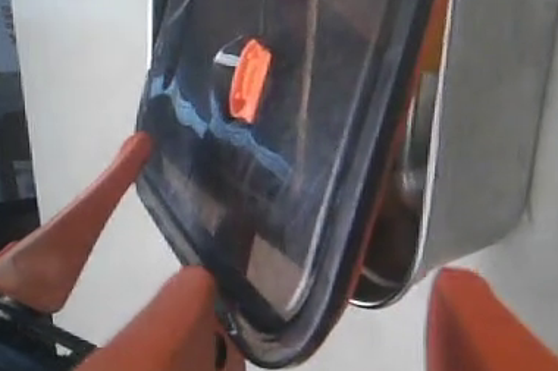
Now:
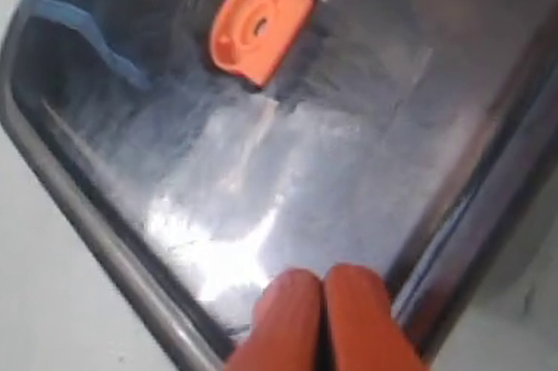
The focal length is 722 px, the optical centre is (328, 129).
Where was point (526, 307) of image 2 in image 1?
[530, 223]
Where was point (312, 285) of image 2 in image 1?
on the gripper
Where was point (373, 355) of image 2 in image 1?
on the gripper
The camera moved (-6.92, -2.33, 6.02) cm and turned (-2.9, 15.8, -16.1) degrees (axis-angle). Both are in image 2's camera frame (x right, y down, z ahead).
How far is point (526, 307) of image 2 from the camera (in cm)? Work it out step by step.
In image 1: (530, 223)
Lens distortion: small
Corrected for the turn = (530, 223) rotated by (2.9, -15.8, 16.1) degrees = (300, 207)
Shift in x = 300 - 526 = -226 px
Pixels from centre = 300 - 328 = -28 px
Depth = (focal length * move right - pixels from centre * move ahead) / shift = (722 * (-6.92) - (-28) * 6.02) / (-226) = (-4996.24 - (-168.56)) / (-226) = -4827.68 / (-226) = 21.4 cm
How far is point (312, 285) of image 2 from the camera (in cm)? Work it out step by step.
In image 1: it moves with the camera, so can't triangulate
Depth by eye: about 10.7 cm
